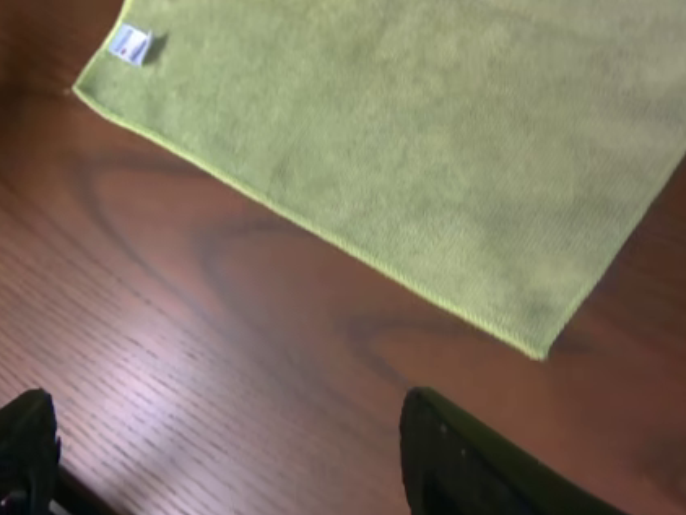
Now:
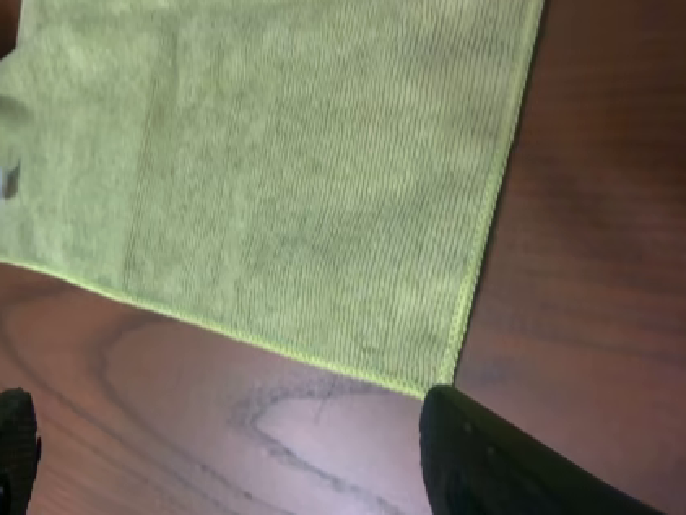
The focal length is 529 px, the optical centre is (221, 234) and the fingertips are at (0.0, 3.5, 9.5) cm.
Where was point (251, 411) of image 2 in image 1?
[364, 328]
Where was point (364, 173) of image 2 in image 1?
[535, 174]
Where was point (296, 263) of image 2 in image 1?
[456, 224]
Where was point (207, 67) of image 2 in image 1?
[418, 34]
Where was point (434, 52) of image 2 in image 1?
[626, 106]
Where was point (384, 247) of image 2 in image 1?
[539, 235]
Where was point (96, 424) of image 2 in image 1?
[184, 302]
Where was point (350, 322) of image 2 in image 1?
[488, 282]
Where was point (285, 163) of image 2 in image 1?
[468, 141]
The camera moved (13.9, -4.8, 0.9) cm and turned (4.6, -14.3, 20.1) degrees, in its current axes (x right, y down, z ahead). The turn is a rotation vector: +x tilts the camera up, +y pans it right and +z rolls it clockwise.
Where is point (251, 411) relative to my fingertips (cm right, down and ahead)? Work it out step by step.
In image 1: (364, 328)
Lens distortion: small
Without the rotation = (364, 328) rotated by (-4.6, 14.3, -20.1) degrees = (556, 298)
Disparity in x = 556 - 251 = 305 px
Pixels from centre = 556 - 221 = 335 px
Depth = (focal length * move right - pixels from centre * move ahead) / disparity = (529 * 13.9 - 335 * 0.9) / 305 = (7353.1 - 301.5) / 305 = 7051.6 / 305 = 23.1 cm
Right of the camera = (x - centre x) * depth / focal length = (251 - 221) * 23.1 / 529 = 1.3 cm
Down from the camera = (y - centre y) * depth / focal length = (411 - 234) * 23.1 / 529 = 7.7 cm
From the fingertips = (right, down, depth) - fingertips = (1.3, 7.7, 23.1) - (0.0, 3.5, 9.5) = (1.3, 4.2, 13.6) cm
Would closing now pinch that exact spot? no
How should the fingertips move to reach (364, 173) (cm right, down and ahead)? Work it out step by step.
In image 1: (535, 174)
Lens distortion: small
Without the rotation = (535, 174) rotated by (-4.6, 14.3, -20.1) degrees = (695, 59)
Disparity in x = 695 - 364 = 331 px
Pixels from centre = 695 - 221 = 474 px
Depth = (focal length * move right - pixels from centre * move ahead) / disparity = (529 * 13.9 - 474 * 0.9) / 331 = (7353.1 - 426.6) / 331 = 6926.5 / 331 = 20.9 cm
Right of the camera = (x - centre x) * depth / focal length = (364 - 221) * 20.9 / 529 = 5.6 cm
Down from the camera = (y - centre y) * depth / focal length = (173 - 234) * 20.9 / 529 = -2.4 cm
From the fingertips = (right, down, depth) - fingertips = (5.6, -2.4, 20.9) - (0.0, 3.5, 9.5) = (5.6, -5.9, 11.4) cm
Would closing now pinch that exact spot? no
